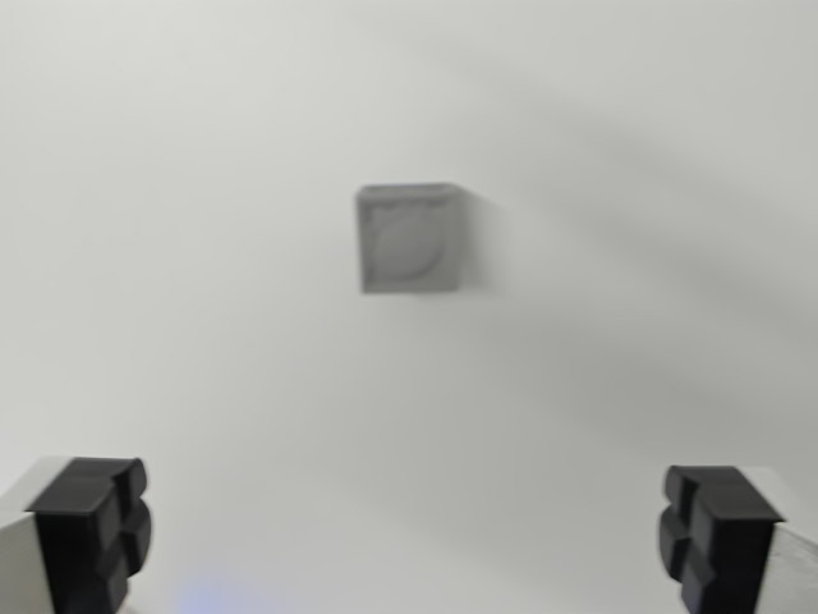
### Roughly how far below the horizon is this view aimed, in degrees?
75

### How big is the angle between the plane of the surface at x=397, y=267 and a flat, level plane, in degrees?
1

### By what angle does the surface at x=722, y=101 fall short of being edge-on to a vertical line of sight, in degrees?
90

